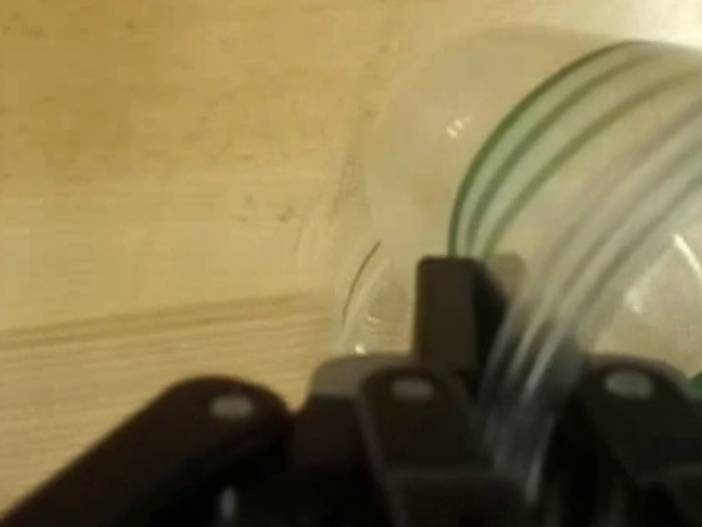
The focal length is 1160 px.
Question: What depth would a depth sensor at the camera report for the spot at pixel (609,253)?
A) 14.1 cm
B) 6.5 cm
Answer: A

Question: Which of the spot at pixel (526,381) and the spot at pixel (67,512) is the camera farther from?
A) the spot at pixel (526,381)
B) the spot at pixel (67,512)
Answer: A

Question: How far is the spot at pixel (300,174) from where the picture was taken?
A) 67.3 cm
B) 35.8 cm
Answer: B

